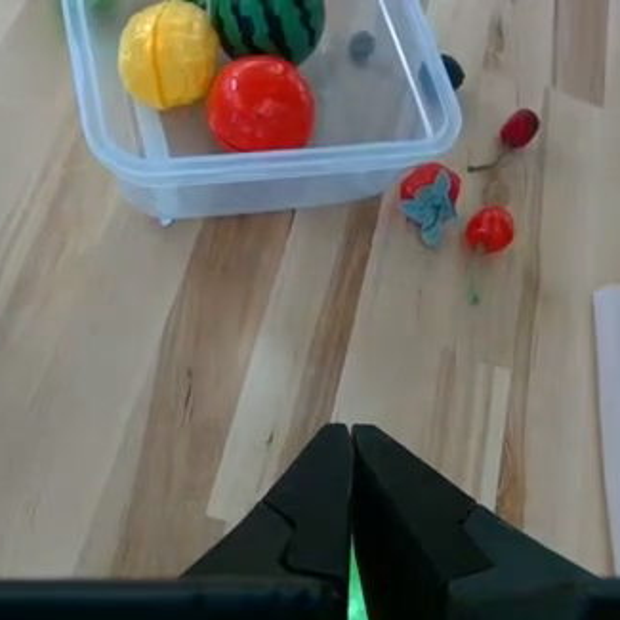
<question>In the picture, does the yellow fruit at (x=170, y=41) sit to the left or to the right of the jaws of the gripper? Return JSON.</question>
<answer>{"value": "left"}</answer>
<question>Across the image, toward the yellow fruit at (x=170, y=41), which way does the small green watermelon at (x=271, y=35) need to go? Left or right? Return JSON.</question>
<answer>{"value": "left"}</answer>
<question>in the photo, which way should the gripper shift sideways to get out of the way of the red ball at (x=258, y=102)? Return JSON.</question>
<answer>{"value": "right"}</answer>
